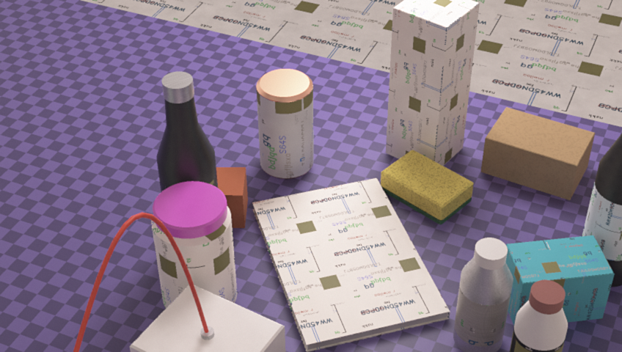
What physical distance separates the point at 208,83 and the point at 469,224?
43.5cm

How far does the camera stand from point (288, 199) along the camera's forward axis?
114.3cm

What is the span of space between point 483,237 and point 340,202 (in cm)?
16.9

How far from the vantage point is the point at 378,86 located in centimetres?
134.3

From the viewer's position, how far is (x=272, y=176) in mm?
1194

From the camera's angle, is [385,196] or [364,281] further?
[385,196]

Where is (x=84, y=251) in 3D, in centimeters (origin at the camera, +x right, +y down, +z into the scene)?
(-25.4, 8.4, 109.5)

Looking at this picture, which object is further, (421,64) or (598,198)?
(421,64)

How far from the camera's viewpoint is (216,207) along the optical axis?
94.7cm

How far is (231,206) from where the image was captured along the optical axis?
1.10 meters

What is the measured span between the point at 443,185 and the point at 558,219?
139 mm

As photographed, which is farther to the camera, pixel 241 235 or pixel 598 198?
pixel 241 235

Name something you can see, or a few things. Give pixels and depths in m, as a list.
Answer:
- bottle [483,298]: 0.922 m

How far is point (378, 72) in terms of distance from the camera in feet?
4.49

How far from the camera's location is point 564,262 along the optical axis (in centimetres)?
98.2

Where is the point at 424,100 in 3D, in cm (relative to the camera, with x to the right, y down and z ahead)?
(13.2, -8.8, 113.9)

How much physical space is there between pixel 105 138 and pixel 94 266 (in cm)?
23.3

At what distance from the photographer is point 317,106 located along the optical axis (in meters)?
1.31
